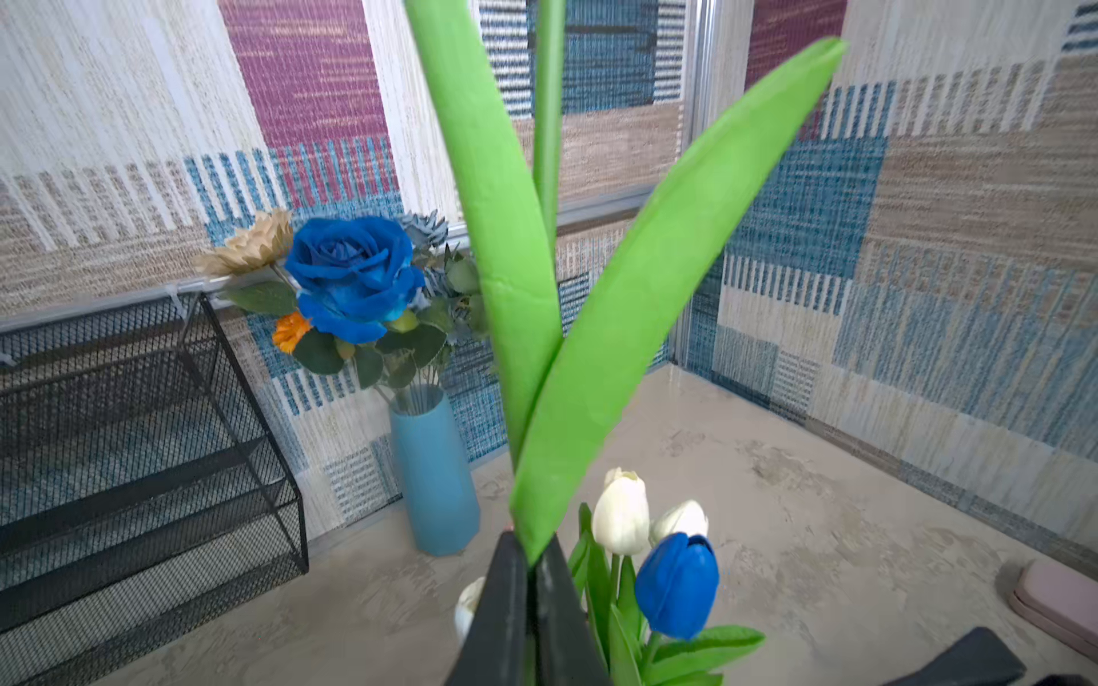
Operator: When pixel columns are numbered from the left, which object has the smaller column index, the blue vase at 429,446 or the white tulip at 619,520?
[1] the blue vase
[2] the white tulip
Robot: 1
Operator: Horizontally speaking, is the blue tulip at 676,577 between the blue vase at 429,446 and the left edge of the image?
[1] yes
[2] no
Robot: 2
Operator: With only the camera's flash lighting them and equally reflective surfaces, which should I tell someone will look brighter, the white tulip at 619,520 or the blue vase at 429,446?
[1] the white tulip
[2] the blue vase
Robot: 1
